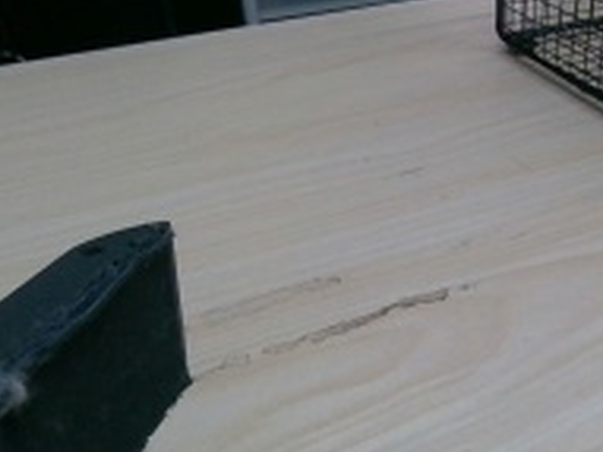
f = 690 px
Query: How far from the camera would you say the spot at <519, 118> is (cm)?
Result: 32.8
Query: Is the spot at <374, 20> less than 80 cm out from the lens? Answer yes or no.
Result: Yes.
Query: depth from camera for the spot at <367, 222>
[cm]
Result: 26.6
